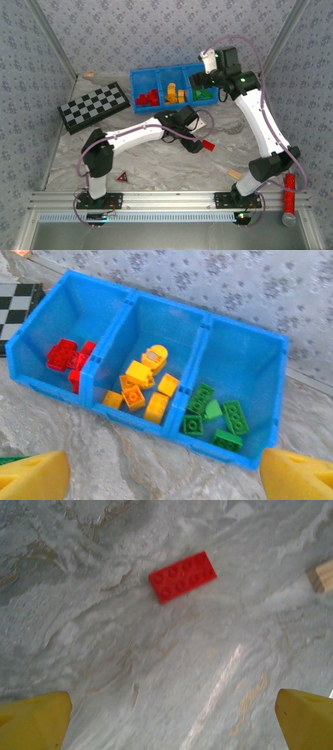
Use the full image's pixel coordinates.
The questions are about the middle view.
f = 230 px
Compute the depth of the tray at pixel <242, 327> in camera coordinates. The distance from the camera to the tray at pixel <242, 327> is 0.428 metres.
What's the z-distance of the surface at <163, 440> from the camera? From the lens, the surface at <163, 440> is about 0.438 metres away.
The tray at pixel <242, 327> to the surface at <50, 484>, how far? The actual distance between the tray at pixel <242, 327> and the surface at <50, 484> is close to 0.412 metres.
